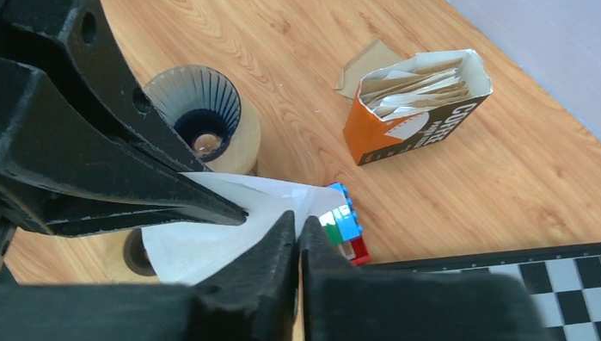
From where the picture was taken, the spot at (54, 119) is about 8.5 cm away.
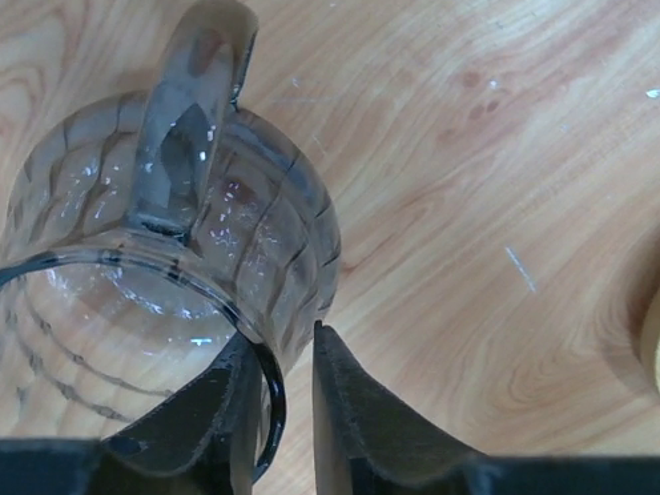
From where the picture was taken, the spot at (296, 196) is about 16.8 cm away.
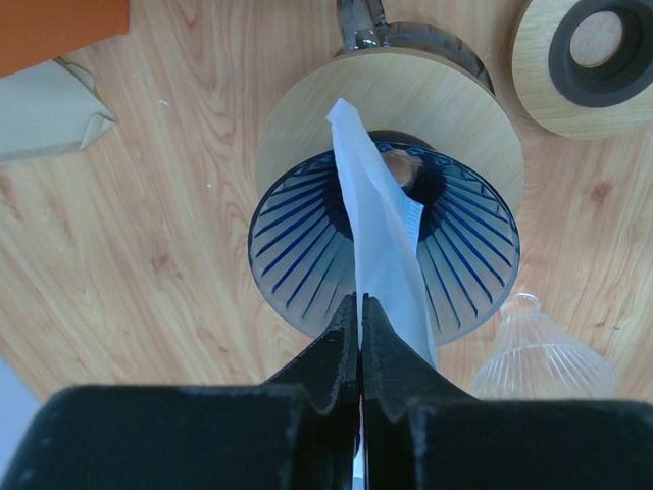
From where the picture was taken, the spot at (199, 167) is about 33.2 cm away.
